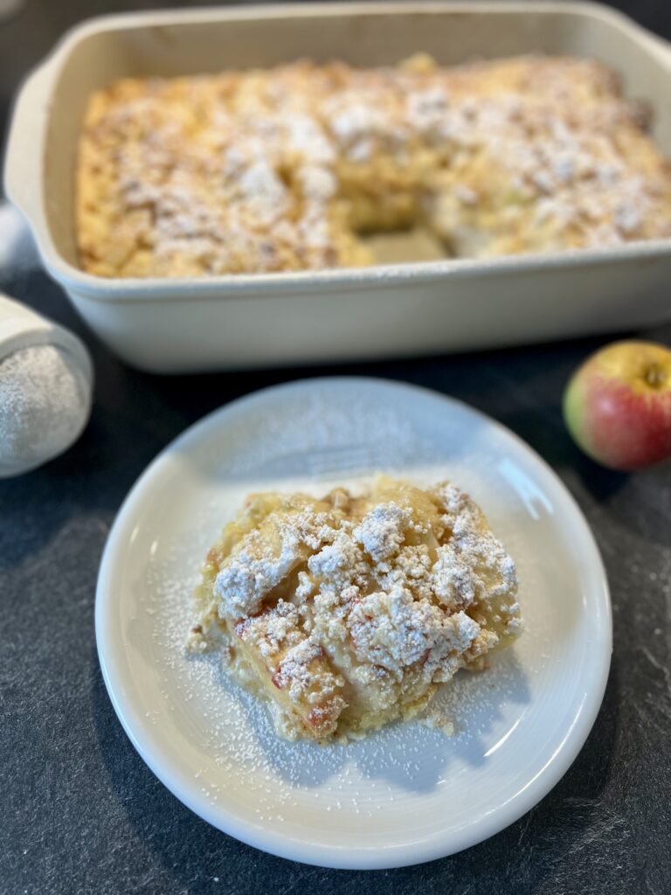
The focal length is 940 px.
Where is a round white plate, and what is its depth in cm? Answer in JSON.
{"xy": [397, 760], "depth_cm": 35.0}
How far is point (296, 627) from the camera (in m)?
0.35
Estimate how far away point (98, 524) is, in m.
0.43
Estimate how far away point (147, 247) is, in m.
0.45
